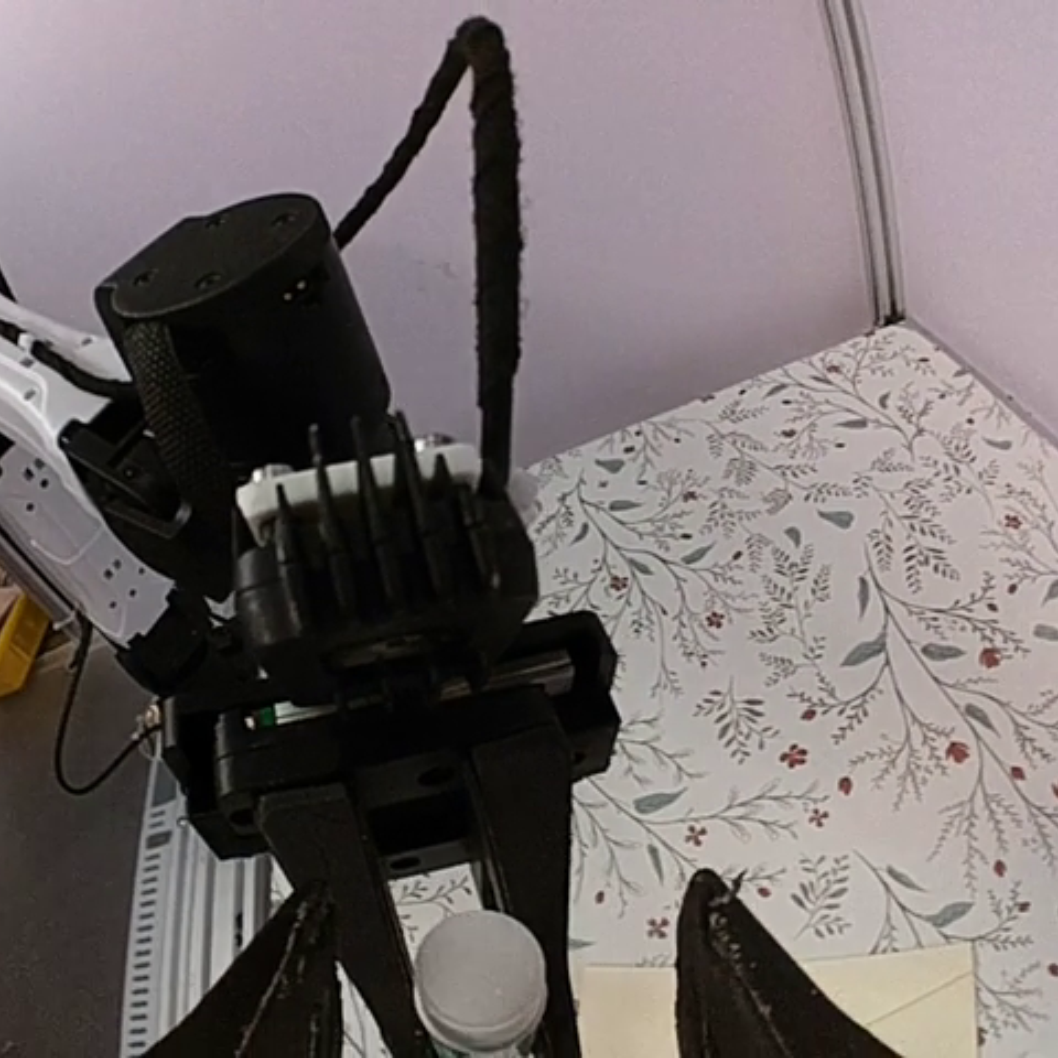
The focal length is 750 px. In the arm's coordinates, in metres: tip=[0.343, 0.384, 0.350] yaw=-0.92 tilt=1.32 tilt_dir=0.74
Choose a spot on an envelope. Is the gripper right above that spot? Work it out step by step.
Envelope: at (913, 997)
Spot straight below the gripper: (521, 922)
Offset right in the picture ≈ 0.103 m
Offset up in the picture ≈ 0.026 m (measured parallel to the ground, though from here the point appears below the landing spot)
Picture right, in the arm's axes = (cos(yaw), sin(yaw)) = (cos(-0.92), sin(-0.92)) = (0.606, -0.796)
Picture up, in the arm's axes = (-sin(yaw), cos(yaw)) = (0.796, 0.606)
Move = offset right × picture right + offset up × picture up = 0.103 × (0.606, -0.796) + 0.026 × (0.796, 0.606) = (0.083, -0.066) m
Goal = tip + move = (0.343, 0.384) + (0.083, -0.066) = (0.426, 0.318) m
Length of the move = √(0.083² + (-0.066)²) = 0.106 m
Lined up (within 0.02 m)? 0.106 ≥ 0.02, so no
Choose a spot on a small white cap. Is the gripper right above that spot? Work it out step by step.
Small white cap: at (481, 975)
Spot straight below the gripper: (521, 922)
Offset right in the picture ≈ -0.007 m
Offset up in the picture ≈ -0.007 m
Picture right, in the arm's axes = (cos(yaw), sin(yaw)) = (cos(-0.92), sin(-0.92)) = (0.606, -0.796)
Picture up, in the arm's axes = (-sin(yaw), cos(yaw)) = (0.796, 0.606)
Move = offset right × picture right + offset up × picture up = -0.007 × (0.606, -0.796) + (-0.007) × (0.796, 0.606) = (-0.010, 0.001) m
Goal = tip + move = (0.343, 0.384) + (-0.010, 0.001) = (0.333, 0.385) m
Length of the move = √((-0.010)² + 0.001²) = 0.010 m
Lined up (within 0.02 m)? 0.010 < 0.02, so yes
